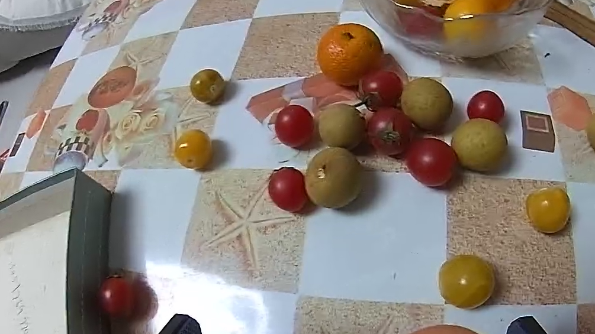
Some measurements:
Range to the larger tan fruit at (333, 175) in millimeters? 156 mm from the camera.
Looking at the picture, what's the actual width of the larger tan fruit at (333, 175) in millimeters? It measures about 25 mm.
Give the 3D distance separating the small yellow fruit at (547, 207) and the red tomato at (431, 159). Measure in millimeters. Straight line: 57 mm.
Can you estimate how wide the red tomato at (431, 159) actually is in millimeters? It measures about 23 mm.
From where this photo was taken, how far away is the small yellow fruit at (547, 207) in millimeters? It's about 147 mm away.
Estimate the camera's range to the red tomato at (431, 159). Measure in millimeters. It's about 161 mm away.
